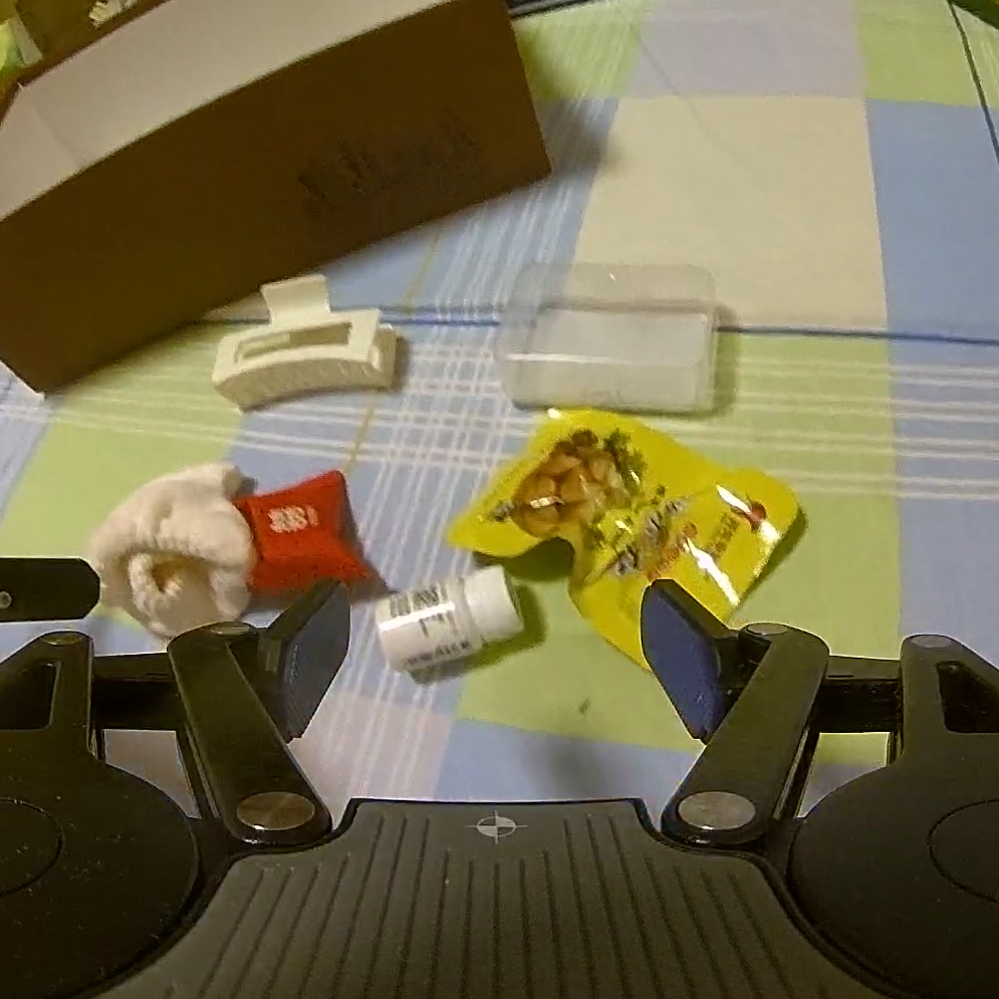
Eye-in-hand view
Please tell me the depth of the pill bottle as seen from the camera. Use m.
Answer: 0.24 meters
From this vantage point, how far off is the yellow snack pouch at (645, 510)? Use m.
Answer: 0.25 meters
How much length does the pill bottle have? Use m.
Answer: 0.05 meters
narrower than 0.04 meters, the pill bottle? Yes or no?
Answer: yes
